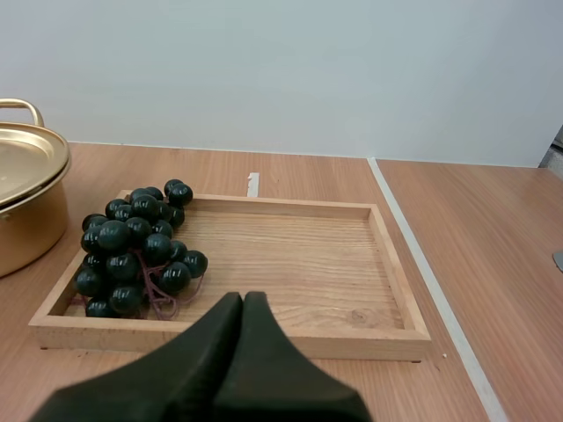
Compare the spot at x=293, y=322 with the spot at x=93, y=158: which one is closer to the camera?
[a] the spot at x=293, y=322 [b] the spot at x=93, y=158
a

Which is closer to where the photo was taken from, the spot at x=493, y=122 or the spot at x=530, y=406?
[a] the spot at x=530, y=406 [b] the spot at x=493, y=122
a

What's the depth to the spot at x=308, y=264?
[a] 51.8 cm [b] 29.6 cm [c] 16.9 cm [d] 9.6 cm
b

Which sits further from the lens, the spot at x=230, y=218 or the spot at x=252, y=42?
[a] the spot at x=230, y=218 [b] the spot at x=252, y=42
b

